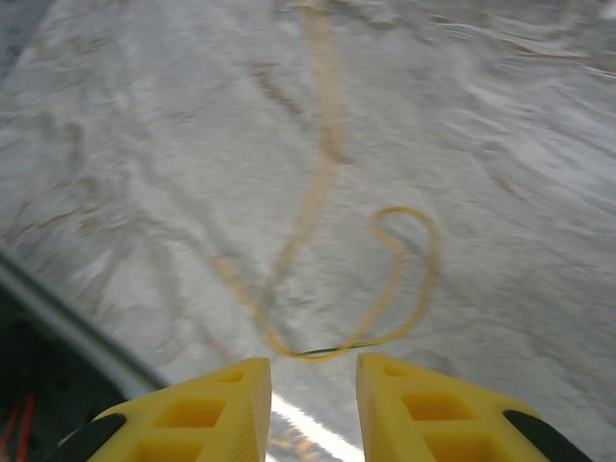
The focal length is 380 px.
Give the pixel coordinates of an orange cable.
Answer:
[408,279]

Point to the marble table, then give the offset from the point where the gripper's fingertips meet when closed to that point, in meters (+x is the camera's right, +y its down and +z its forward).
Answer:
(144, 144), offset (-0.132, -0.104, 0.204)

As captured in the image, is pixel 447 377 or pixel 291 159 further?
pixel 291 159

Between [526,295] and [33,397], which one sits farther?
[33,397]

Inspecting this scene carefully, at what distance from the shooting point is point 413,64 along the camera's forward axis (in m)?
0.230

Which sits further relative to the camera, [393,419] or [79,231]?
[79,231]

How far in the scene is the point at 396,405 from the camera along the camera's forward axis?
66 millimetres

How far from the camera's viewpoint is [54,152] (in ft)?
1.107

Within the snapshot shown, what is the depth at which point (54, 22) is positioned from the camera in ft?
1.326

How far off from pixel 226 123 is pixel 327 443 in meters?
0.214

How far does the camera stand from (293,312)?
212 millimetres

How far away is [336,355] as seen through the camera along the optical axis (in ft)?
0.646

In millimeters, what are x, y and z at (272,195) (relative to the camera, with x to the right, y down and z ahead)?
(-23, -23, 239)

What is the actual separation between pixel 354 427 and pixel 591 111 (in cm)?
19.7

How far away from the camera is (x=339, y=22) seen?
0.261 meters

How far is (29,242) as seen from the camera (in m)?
0.315

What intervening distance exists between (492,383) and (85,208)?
308 mm

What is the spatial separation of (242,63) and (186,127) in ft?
0.212

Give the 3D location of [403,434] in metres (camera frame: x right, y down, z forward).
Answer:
(0.015, 0.032, 0.058)
